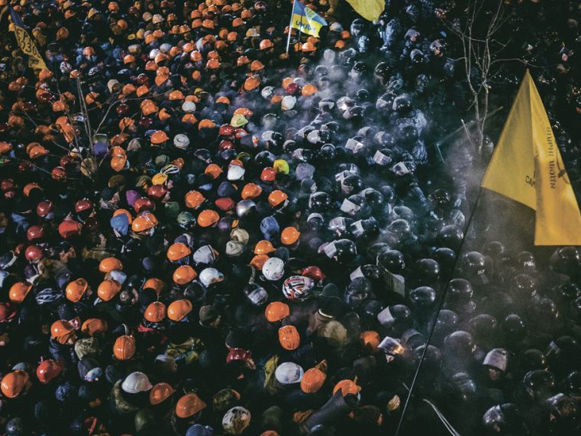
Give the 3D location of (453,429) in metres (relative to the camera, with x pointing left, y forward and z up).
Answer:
(-1.74, 4.43, -2.25)

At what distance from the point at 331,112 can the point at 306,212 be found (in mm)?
2819

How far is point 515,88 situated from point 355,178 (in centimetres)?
417

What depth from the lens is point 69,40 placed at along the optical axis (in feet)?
42.5

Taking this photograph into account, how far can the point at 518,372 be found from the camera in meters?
4.81

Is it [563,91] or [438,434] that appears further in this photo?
[563,91]

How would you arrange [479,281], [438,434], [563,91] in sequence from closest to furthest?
1. [438,434]
2. [479,281]
3. [563,91]

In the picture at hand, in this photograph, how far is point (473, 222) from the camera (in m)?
6.74

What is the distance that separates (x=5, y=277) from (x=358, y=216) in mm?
5278

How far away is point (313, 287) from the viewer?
19.6ft

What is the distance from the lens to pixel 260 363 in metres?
5.45

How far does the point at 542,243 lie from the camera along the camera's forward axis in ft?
12.1

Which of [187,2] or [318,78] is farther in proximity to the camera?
[187,2]

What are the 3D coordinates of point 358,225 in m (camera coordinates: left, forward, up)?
(-1.05, 6.48, -0.12)

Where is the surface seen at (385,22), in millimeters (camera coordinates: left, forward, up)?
(-2369, 10515, 4842)

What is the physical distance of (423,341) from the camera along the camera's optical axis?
5.01 m

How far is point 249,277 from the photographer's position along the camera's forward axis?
248 inches

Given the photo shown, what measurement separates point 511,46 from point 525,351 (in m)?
7.41

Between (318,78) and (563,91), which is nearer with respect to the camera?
(563,91)

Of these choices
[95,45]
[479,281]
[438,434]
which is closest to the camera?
[438,434]

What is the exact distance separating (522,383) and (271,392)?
2.89m

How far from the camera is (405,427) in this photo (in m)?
4.59

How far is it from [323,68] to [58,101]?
6.23 meters
